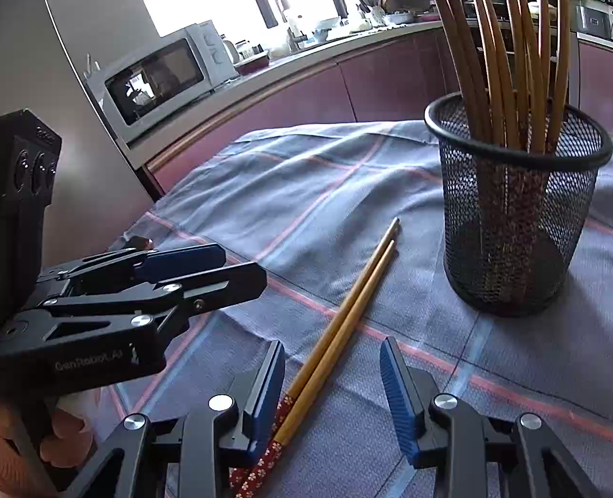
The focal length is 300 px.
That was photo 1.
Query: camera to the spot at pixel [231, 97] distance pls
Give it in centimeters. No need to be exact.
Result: Somewhere near 66 cm.
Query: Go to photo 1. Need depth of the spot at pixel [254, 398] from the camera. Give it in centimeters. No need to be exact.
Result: About 8 cm from the camera.
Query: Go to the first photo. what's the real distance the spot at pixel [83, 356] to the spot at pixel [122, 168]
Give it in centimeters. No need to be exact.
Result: About 51 cm.
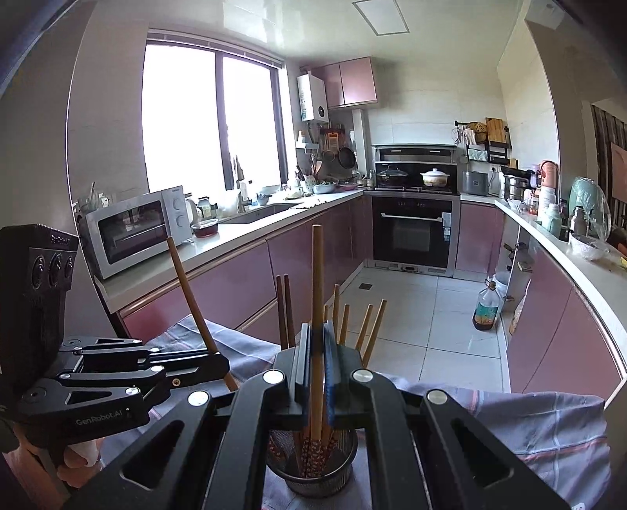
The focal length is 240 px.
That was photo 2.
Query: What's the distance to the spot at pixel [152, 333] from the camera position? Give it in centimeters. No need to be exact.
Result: 62 cm, roughly.
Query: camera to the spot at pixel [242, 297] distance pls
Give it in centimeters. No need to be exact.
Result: The spot at pixel [242, 297] sits about 98 cm away.
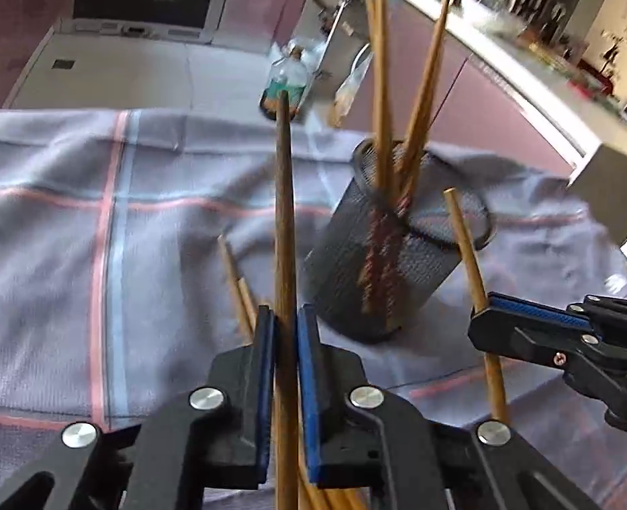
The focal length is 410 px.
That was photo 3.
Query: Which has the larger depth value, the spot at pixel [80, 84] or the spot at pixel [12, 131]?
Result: I'd go with the spot at pixel [80, 84].
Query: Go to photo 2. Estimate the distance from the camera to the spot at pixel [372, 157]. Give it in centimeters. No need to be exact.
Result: 238 cm.
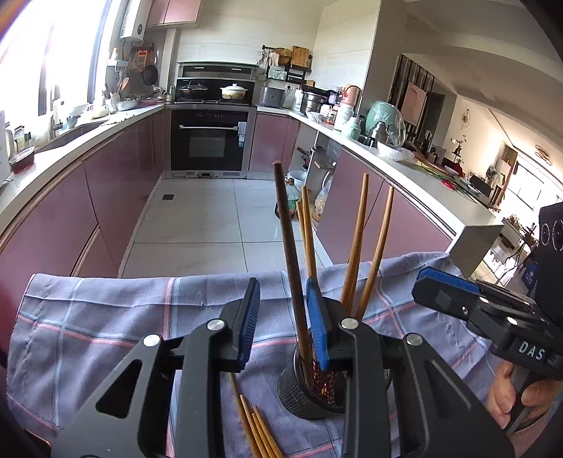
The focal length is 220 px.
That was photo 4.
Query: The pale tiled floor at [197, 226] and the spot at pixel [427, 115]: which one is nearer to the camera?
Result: Going with the pale tiled floor at [197, 226].
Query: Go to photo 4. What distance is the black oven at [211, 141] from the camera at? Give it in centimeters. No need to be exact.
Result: It's 189 cm away.
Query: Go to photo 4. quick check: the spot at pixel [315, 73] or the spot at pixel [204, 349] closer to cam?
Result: That would be the spot at pixel [204, 349].
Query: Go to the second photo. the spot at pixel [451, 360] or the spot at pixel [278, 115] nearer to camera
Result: Looks like the spot at pixel [451, 360].
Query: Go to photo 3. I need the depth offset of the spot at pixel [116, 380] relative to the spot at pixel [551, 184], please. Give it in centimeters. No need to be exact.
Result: -33 cm, approximately.
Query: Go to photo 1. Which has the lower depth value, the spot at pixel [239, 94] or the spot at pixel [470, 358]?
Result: Pretty sure it's the spot at pixel [470, 358].
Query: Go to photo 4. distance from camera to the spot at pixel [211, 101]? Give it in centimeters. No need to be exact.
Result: Its depth is about 172 cm.
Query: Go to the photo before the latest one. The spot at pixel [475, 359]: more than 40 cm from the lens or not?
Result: Nope
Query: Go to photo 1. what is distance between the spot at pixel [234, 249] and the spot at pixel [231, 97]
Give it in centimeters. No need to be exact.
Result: They're about 57 cm apart.
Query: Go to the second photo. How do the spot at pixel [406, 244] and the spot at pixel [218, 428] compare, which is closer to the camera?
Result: The spot at pixel [218, 428], by the look of it.
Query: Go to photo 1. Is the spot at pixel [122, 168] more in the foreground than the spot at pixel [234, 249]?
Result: Nope
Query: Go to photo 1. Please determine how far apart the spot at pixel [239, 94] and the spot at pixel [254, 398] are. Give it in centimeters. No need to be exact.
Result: I get 75 cm.
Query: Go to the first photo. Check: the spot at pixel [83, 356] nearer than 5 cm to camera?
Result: Nope
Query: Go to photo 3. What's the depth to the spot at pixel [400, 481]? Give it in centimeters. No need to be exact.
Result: Its depth is about 6 cm.
